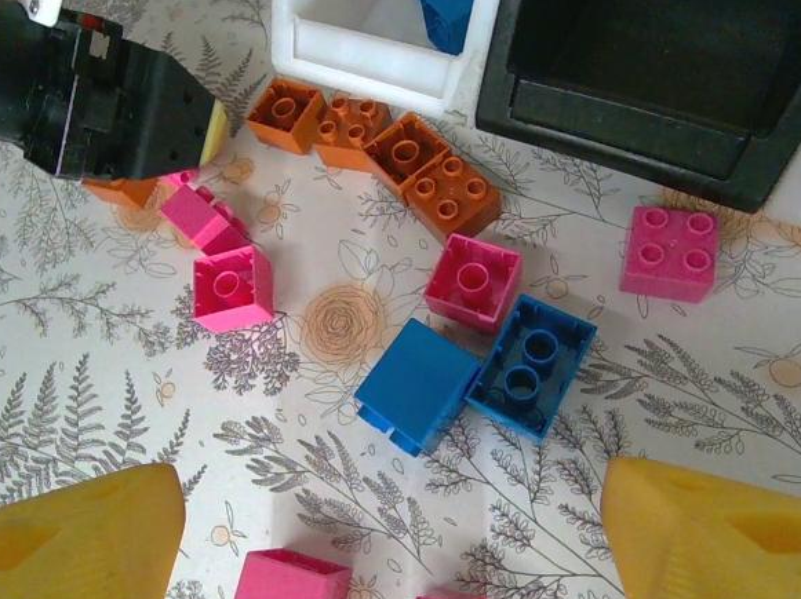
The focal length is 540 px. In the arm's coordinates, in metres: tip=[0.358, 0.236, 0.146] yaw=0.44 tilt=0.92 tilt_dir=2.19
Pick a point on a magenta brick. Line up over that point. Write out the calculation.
Magenta brick: at (281, 580)
Where the gripper would land: (467, 522)
Error right in the picture: about -0.062 m
Error up in the picture: about -0.018 m
Picture right, in the arm's axes = (cos(yaw), sin(yaw)) = (cos(0.44), sin(0.44)) = (0.905, 0.426)
Picture up, in the arm's axes = (-sin(yaw), cos(yaw)) = (-0.426, 0.905)
Move = error right * picture right + error up * picture up = -0.062 * (0.905, 0.426) + (-0.018) * (-0.426, 0.905) = (-0.048, -0.043) m
New position = tip + move = (0.358, 0.236) + (-0.048, -0.043) = (0.310, 0.193) m
Length of the move = sqrt((-0.048)^2 + (-0.043)^2) = 0.064 m
Lined up to begin with (within 0.02 m)? 0.064 >= 0.02, so no
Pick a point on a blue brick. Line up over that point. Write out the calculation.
Blue brick: at (542, 344)
Where the gripper would land: (467, 522)
Error right in the picture: about 0.037 m
Error up in the picture: about 0.063 m
Picture right, in the arm's axes = (cos(yaw), sin(yaw)) = (cos(0.44), sin(0.44)) = (0.905, 0.426)
Picture up, in the arm's axes = (-sin(yaw), cos(yaw)) = (-0.426, 0.905)
Move = error right * picture right + error up * picture up = 0.037 * (0.905, 0.426) + 0.063 * (-0.426, 0.905) = (0.007, 0.073) m
New position = tip + move = (0.358, 0.236) + (0.007, 0.073) = (0.365, 0.309) m
Length of the move = sqrt(0.007^2 + 0.073^2) = 0.073 m
Lined up to begin with (within 0.02 m)? 0.073 >= 0.02, so no
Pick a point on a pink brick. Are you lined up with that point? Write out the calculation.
Pink brick: at (674, 243)
Where the gripper would land: (467, 522)
Error right in the picture: about 0.093 m
Error up in the picture: about 0.098 m
Picture right, in the arm's axes = (cos(yaw), sin(yaw)) = (cos(0.44), sin(0.44)) = (0.905, 0.426)
Picture up, in the arm's axes = (-sin(yaw), cos(yaw)) = (-0.426, 0.905)
Move = error right * picture right + error up * picture up = 0.093 * (0.905, 0.426) + 0.098 * (-0.426, 0.905) = (0.042, 0.128) m
New position = tip + move = (0.358, 0.236) + (0.042, 0.128) = (0.400, 0.364) m
Length of the move = sqrt(0.042^2 + 0.128^2) = 0.135 m
Lined up (within 0.02 m)? 0.135 >= 0.02, so no
